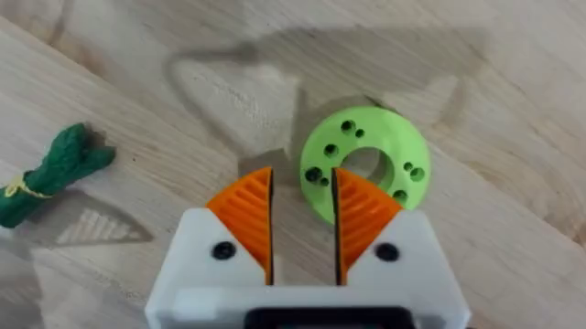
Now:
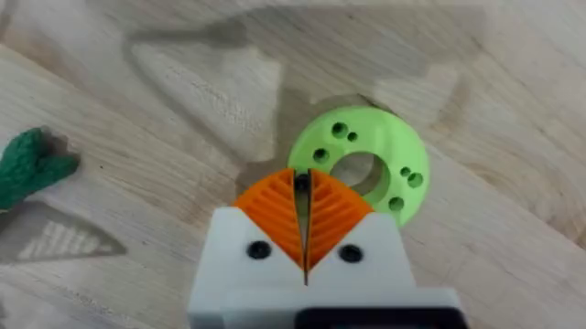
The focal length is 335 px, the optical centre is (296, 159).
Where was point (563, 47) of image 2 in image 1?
[554, 54]
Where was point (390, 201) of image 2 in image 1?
[394, 193]
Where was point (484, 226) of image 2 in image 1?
[485, 221]
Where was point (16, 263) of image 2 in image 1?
[55, 247]
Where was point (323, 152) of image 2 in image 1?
[333, 147]
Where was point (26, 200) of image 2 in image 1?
[67, 188]
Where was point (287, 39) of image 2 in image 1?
[302, 47]
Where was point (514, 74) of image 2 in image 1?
[509, 79]
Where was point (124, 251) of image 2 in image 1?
[151, 238]
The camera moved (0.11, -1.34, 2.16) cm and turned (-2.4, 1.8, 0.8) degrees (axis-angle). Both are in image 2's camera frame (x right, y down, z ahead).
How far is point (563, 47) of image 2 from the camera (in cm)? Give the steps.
Same point in image 1: (554, 54)
Lens distortion: small
Corrected for the turn = (554, 54) rotated by (2.4, -1.8, -0.8) degrees = (540, 38)
Shift in x = 540 − 563 = -23 px
Pixels from centre = 540 − 296 = 244 px
Depth = (focal length × move right − pixels from centre × move ahead) ÷ shift = (335 × 0.11 − 244 × 2.16) ÷ (-23) = (36.85 − 527.04) ÷ (-23) = -490.19 ÷ (-23) = 21.3 cm
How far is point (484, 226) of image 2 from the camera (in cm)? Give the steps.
Same point in image 1: (485, 221)
Lens distortion: small
Corrected for the turn = (485, 221) rotated by (2.4, -1.8, -0.8) degrees = (471, 203)
Shift in y = 203 − 226 = -23 px
Pixels from centre = 203 − 159 = 44 px
Depth = (focal length × move down − pixels from centre × move ahead) ÷ shift = (335 × (-1.34) − 44 × 2.16) ÷ (-23) = (-448.9 − 95.04) ÷ (-23) = -543.94 ÷ (-23) = 23.6 cm
